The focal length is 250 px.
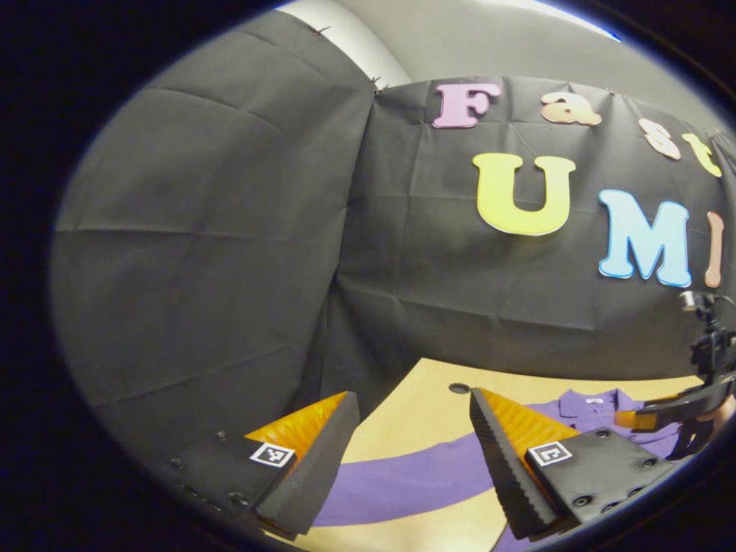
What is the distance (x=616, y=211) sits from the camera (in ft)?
1.436

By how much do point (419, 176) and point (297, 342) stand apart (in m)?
0.860

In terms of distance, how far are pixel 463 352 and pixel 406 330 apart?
8.88 inches

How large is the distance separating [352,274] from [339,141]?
2.203 feet

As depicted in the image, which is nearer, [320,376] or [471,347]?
[471,347]

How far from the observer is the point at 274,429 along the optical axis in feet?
0.305

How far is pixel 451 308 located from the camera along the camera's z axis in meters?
0.768

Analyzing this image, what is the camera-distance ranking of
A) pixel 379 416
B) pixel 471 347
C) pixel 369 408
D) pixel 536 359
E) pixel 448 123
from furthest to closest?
pixel 369 408, pixel 448 123, pixel 471 347, pixel 536 359, pixel 379 416

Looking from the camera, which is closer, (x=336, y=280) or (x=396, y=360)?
(x=396, y=360)

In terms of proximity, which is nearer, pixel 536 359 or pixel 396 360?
pixel 536 359

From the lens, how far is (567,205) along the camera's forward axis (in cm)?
55.2

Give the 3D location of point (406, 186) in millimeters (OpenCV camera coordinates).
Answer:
(141, -402, 902)

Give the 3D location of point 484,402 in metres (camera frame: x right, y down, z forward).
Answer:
(0.063, 0.083, 0.111)

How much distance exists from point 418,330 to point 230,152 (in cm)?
89.8

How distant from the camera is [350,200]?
3.471ft

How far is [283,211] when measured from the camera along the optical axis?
768 millimetres

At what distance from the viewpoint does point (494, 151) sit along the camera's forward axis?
27.87 inches

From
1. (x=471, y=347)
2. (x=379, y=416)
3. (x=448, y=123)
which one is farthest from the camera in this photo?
(x=448, y=123)

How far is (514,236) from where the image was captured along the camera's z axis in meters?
0.659

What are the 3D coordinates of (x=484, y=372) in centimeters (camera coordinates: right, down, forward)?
(32.1, 31.7, 58.7)

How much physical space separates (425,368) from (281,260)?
59.3cm

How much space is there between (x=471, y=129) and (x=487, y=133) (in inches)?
2.70

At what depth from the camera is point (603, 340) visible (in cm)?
45.2
